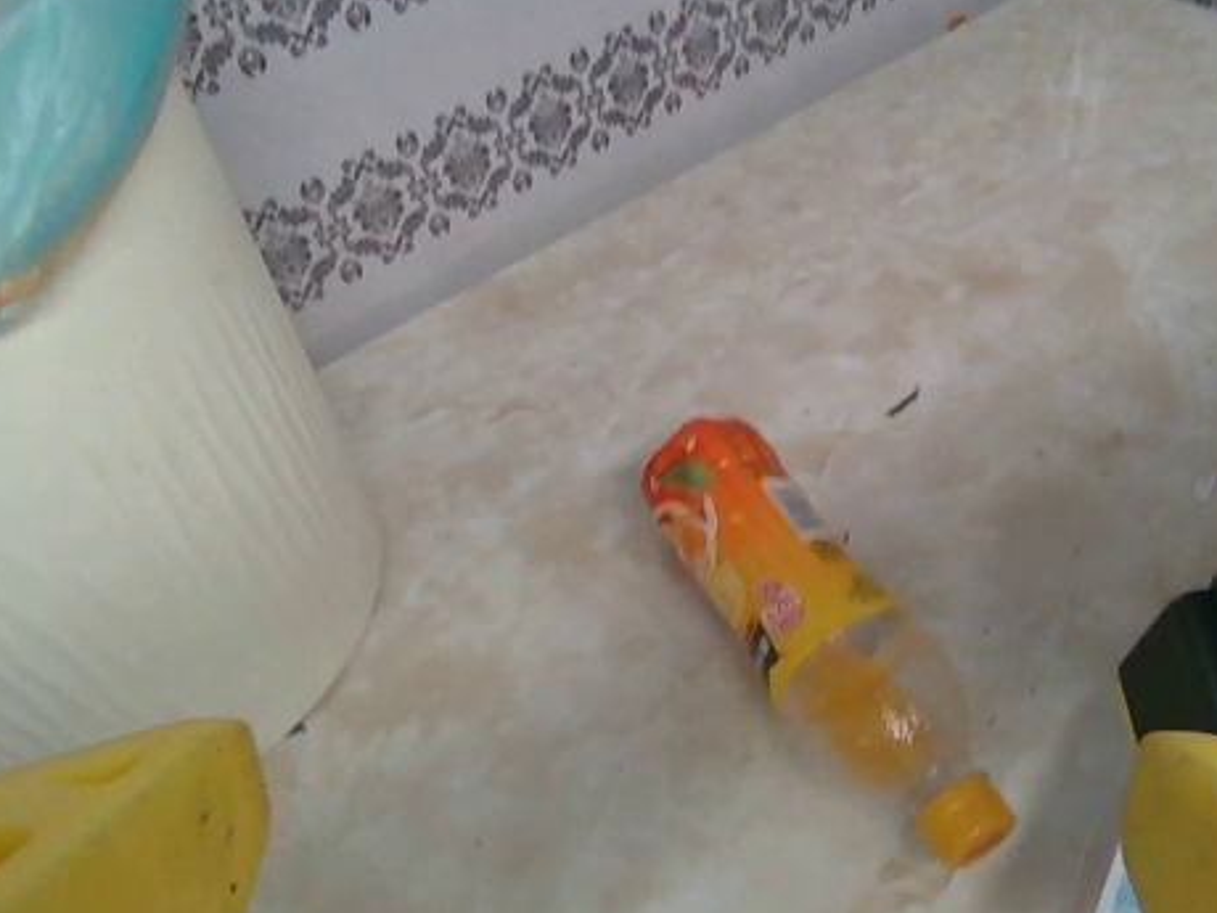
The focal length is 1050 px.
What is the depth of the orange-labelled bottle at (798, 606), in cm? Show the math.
True size ≈ 20.1 cm
Edges: (664, 446), (997, 844)
Size in pixels = √((997 - 664)² + (844 - 446)²) = 519 px
Depth = focal length × true size / size in pixels = 1050 × 20.1 / 519 = 40.7 cm
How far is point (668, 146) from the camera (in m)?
0.708
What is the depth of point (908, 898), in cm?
36.7
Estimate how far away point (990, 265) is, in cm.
59.5
